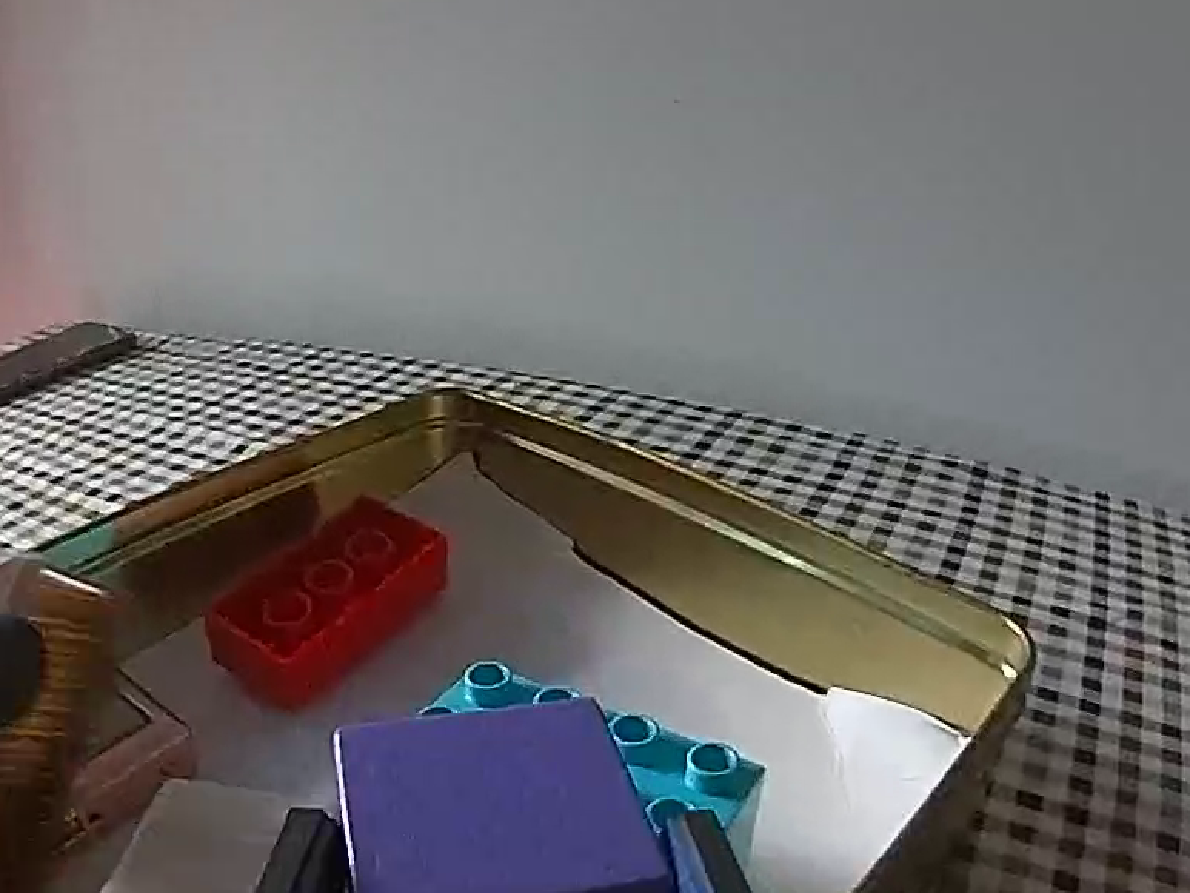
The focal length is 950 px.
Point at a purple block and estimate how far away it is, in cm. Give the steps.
Pixel: (504, 861)
Edges: (351, 871), (652, 833)
Size in the image = sqrt((652 - 351)^2 + (871 - 833)^2) = 303 px
Physical size ≈ 3.3 cm
Depth = focal length * physical size / size in the image = 950 * 3.3 / 303 = 10.3 cm
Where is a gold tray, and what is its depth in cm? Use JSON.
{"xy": [795, 596], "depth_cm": 22.1}
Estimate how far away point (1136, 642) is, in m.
0.248
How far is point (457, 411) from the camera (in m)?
0.283
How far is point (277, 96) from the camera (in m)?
0.457
